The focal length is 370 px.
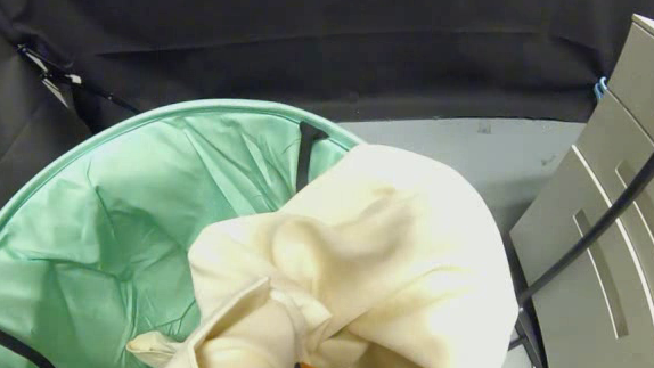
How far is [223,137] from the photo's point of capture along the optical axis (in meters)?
0.314

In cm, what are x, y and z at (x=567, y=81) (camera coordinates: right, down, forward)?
(75.6, -36.4, 90.1)

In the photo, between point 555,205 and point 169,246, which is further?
point 555,205

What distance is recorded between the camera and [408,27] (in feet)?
2.512

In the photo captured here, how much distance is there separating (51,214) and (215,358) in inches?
10.52

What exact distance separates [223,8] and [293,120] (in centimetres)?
58.8

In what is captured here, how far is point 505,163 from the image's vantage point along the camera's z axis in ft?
2.755

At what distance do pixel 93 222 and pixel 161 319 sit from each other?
0.181 metres

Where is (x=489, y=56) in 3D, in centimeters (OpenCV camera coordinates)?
(43.4, -37.8, 83.4)

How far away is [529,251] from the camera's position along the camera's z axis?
62.8 cm

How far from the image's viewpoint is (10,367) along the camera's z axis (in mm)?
176

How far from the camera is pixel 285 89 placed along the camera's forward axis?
882 millimetres

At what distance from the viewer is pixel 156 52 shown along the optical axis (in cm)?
76.1

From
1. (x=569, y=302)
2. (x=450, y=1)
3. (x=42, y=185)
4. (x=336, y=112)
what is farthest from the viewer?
(x=336, y=112)

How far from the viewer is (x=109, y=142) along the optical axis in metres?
0.293

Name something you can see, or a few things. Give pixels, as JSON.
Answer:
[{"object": "garment", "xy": [359, 279]}]

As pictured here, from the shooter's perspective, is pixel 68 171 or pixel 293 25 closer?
pixel 68 171

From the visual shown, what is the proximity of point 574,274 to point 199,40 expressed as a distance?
0.912m
